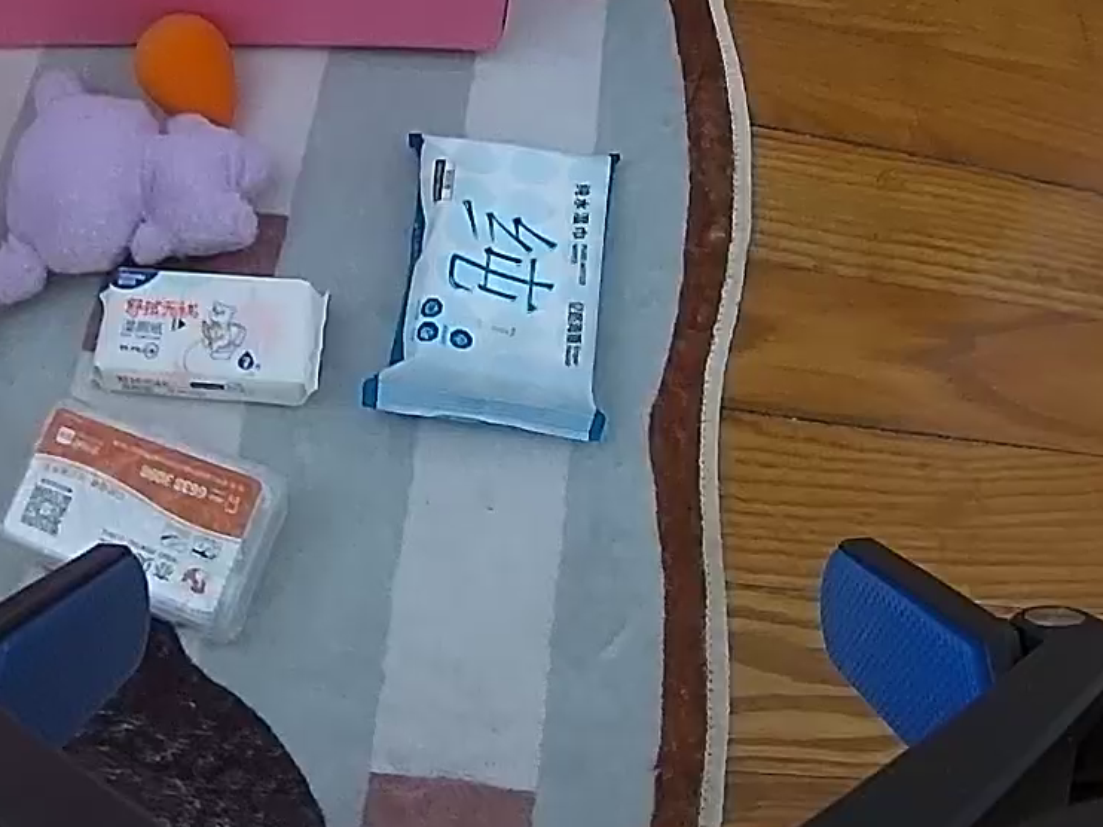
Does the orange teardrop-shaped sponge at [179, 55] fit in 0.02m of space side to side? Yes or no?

No

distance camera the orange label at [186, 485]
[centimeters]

About 34.7cm

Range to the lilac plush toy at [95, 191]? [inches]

About 14.9in

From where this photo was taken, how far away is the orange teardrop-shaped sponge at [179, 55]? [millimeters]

About 400mm

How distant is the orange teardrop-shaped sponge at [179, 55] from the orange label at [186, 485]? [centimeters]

About 16.0cm

